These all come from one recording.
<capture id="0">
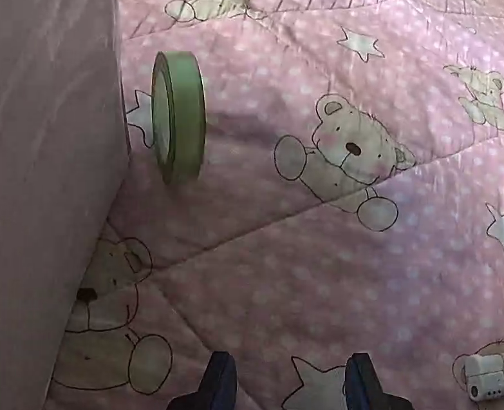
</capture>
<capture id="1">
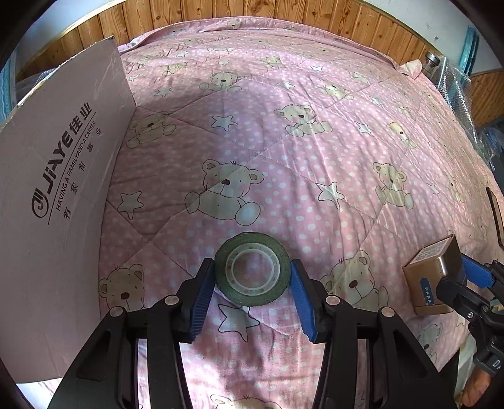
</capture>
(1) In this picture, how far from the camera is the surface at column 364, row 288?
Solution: 12 centimeters
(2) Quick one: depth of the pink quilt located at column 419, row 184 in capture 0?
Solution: 17 centimeters
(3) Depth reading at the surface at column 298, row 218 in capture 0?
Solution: 15 centimeters
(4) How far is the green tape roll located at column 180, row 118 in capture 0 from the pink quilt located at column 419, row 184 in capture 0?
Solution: 11 centimeters
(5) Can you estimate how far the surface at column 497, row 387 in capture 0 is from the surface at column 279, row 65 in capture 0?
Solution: 18 centimeters
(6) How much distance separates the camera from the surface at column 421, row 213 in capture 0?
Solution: 17 centimeters
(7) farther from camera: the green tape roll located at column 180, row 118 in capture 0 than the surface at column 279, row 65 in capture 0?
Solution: no
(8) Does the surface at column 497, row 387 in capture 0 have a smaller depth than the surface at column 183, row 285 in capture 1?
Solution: no
